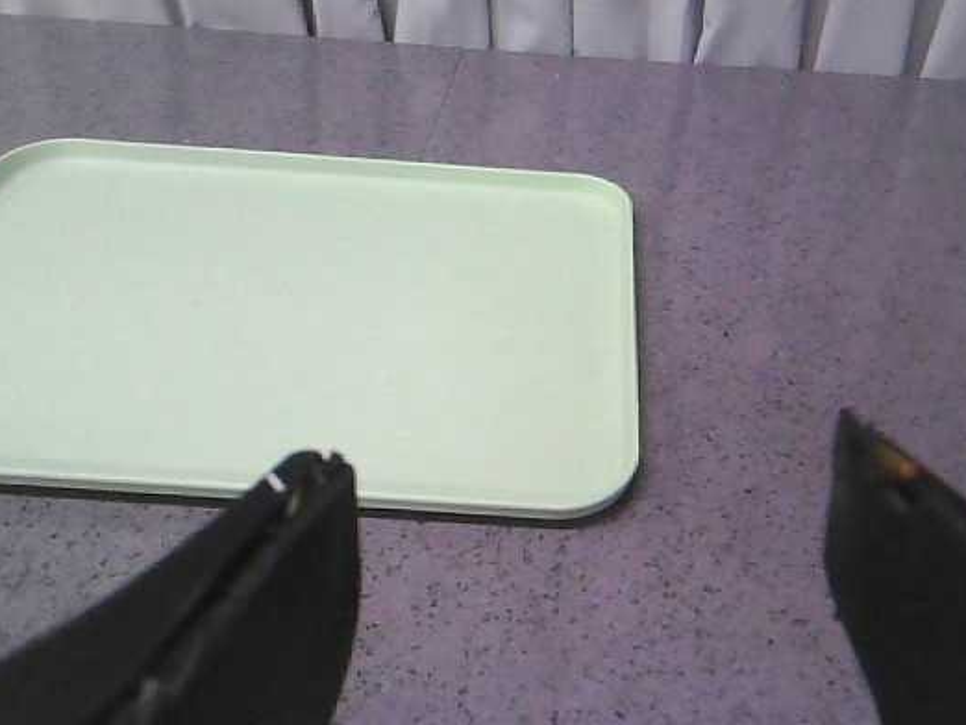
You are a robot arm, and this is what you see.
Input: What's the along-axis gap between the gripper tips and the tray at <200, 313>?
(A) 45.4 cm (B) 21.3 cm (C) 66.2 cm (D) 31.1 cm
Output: D
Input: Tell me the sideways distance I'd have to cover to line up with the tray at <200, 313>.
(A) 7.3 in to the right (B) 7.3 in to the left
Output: B
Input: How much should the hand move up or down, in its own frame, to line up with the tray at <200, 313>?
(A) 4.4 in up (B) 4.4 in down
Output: B
